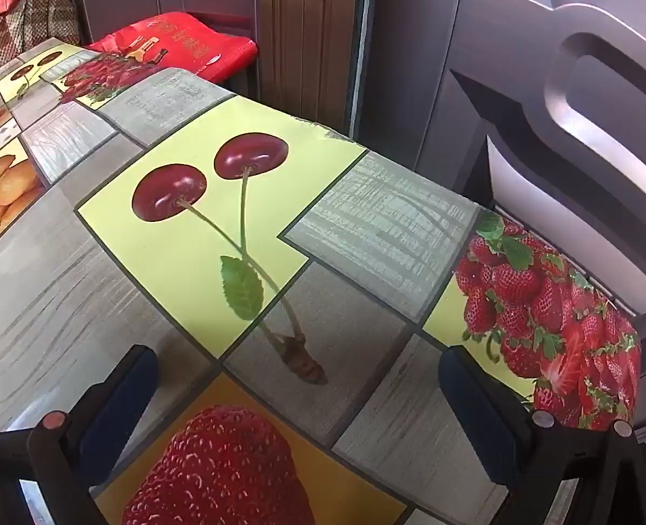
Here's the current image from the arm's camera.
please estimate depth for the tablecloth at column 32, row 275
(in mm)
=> Looks like 119 millimetres.
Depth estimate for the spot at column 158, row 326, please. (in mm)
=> The camera is 114 millimetres from the spot at column 158, row 326.
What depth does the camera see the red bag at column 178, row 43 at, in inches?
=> Maybe 18.6 inches.
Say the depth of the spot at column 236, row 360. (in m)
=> About 0.111 metres from the camera.
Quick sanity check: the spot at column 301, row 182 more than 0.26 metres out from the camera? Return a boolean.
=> false
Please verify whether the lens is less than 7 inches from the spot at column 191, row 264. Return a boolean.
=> true
